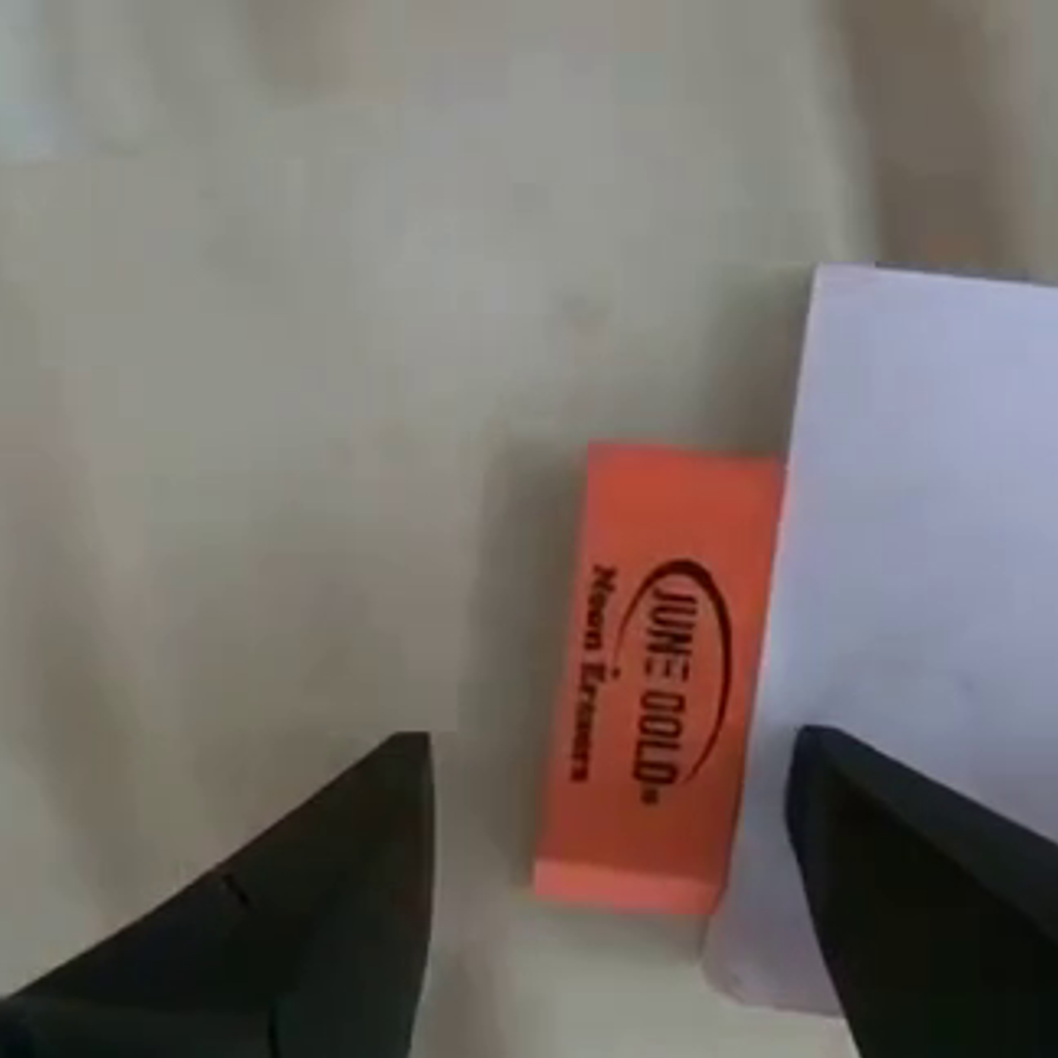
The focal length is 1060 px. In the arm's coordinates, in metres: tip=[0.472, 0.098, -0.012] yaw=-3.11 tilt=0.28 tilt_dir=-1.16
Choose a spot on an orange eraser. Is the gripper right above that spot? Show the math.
Orange eraser: at (680, 507)
Going straight down, the gripper lands at: (632, 769)
Gap right in the image ≈ 0.004 m
Gap up in the image ≈ 0.028 m
Image right, in the arm's axes = (cos(yaw), sin(yaw)) = (cos(-3.11), sin(-3.11)) = (-1.000, -0.032)
Image up, in the arm's axes = (-sin(yaw), cos(yaw)) = (0.032, -1.000)
Move = gap right × image right + gap up × image up = 0.004 × (-1.000, -0.032) + 0.028 × (0.032, -1.000) = (-0.003, -0.028) m
Target = tip + move = (0.472, 0.098) + (-0.003, -0.028) = (0.469, 0.070) m
Length of the move = √((-0.003)² + (-0.028)²) = 0.028 m
Lined up (within 0.02 m)? 0.028 ≥ 0.02, so no
